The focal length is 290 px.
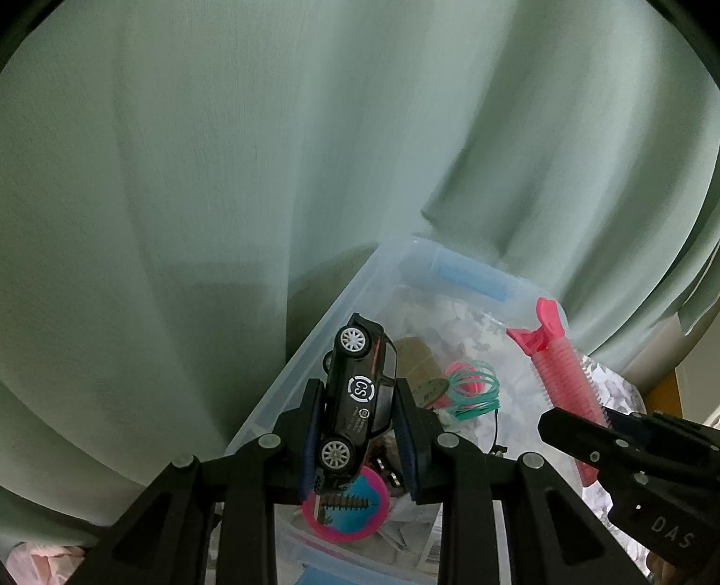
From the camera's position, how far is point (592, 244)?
1.091 feet

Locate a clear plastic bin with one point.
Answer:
(309,352)

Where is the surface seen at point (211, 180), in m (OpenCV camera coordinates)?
(-0.101, -0.079, 0.168)

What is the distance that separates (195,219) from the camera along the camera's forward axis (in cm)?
17.3

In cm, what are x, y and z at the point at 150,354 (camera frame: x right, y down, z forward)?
(-16.2, 4.5, 17.4)

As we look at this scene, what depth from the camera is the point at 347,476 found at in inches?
3.36

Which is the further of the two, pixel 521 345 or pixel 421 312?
pixel 421 312

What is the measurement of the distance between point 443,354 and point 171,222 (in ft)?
1.211

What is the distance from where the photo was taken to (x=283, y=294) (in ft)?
1.047

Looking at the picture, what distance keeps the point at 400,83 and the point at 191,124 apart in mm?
228

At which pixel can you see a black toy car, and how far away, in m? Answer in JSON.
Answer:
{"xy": [358, 399], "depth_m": 0.098}

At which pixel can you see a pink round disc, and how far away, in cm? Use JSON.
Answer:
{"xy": [346, 511], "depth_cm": 17.5}

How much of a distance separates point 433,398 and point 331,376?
0.687 ft

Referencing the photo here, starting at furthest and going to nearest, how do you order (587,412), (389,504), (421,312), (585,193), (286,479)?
(421,312), (585,193), (389,504), (587,412), (286,479)

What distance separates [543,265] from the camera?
36.4cm

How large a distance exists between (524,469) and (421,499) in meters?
0.031

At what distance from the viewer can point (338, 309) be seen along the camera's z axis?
0.206m

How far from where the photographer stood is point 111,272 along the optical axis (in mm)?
124

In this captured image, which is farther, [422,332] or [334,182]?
[422,332]

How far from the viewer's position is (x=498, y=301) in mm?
295
